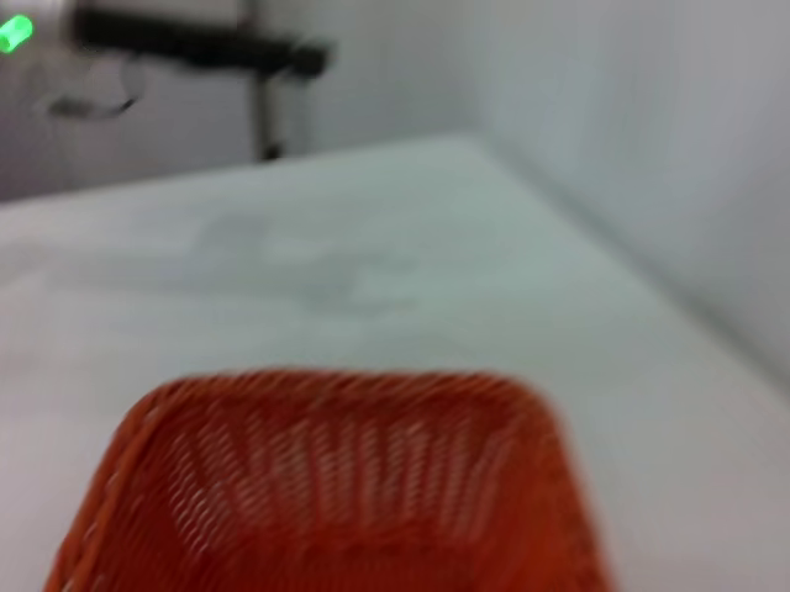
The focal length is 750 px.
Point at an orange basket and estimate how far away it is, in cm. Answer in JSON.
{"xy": [280, 480], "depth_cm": 35.2}
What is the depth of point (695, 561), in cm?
36.3
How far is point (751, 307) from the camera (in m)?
0.506
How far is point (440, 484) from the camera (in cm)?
35.6
